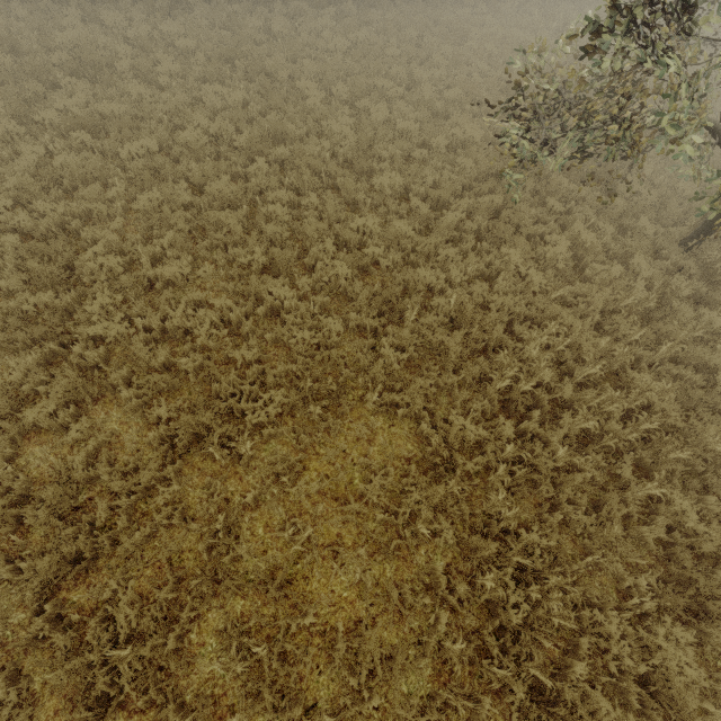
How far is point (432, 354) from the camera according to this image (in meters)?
6.85

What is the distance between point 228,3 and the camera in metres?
14.2

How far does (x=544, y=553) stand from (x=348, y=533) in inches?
103

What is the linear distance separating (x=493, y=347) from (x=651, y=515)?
3581mm

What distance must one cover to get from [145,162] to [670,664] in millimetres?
12760

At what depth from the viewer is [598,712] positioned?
4.16m

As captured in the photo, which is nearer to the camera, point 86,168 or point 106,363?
point 106,363

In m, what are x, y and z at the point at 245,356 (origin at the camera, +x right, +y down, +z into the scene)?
(-1.91, -0.07, 5.98)

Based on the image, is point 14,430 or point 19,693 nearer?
point 19,693

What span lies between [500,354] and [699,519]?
386cm

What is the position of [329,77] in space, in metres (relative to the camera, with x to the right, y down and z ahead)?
(-1.01, -9.22, 11.73)

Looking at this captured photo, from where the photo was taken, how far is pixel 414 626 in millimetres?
4586

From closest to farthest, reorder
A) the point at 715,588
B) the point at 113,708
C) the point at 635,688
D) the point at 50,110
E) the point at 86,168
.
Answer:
the point at 113,708, the point at 635,688, the point at 715,588, the point at 86,168, the point at 50,110

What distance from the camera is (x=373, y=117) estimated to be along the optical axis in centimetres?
1034

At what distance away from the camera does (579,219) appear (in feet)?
30.7

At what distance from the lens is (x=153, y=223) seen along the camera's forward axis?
7656 mm

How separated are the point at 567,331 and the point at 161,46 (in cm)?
1515

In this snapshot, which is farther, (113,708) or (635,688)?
(635,688)

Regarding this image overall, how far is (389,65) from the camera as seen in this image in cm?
1305

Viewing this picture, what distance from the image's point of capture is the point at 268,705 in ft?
12.1

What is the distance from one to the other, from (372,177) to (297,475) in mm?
8002

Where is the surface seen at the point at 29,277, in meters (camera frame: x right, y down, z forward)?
(-5.73, -1.44, 6.25)

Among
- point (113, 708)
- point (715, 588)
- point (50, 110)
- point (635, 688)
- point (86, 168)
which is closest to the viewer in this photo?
point (113, 708)
